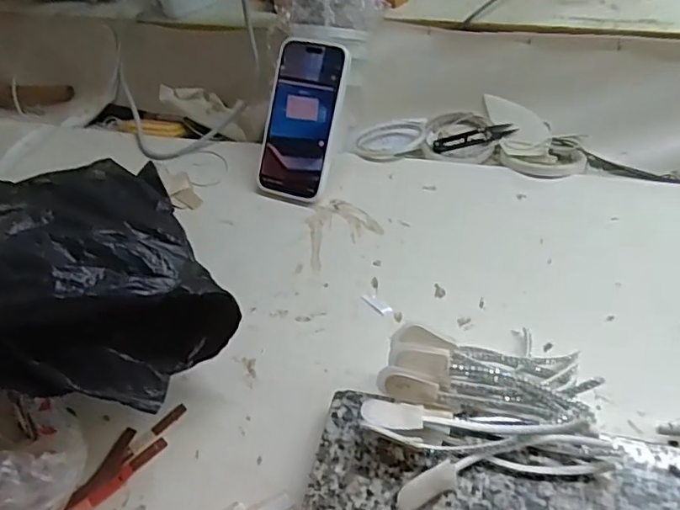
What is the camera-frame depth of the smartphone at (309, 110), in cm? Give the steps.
Edge pixels: (317, 40), (288, 199)
Real span across the line of sight: about 17.4 cm
Apparent span = sqrt((317 - 288)^2 + (199 - 40)^2) = 162 px
Focal length: about 570 px
Depth = focal length * real span / apparent span = 570 * 17.4 / 162 = 61.2 cm
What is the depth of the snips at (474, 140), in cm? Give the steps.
Edge pixels: (431, 148), (518, 128)
Real span across the line of sight: about 10.6 cm
Apparent span = sqrt((518 - 431)^2 + (148 - 128)^2) = 89 px
Depth = focal length * real span / apparent span = 570 * 10.6 / 89 = 67.9 cm
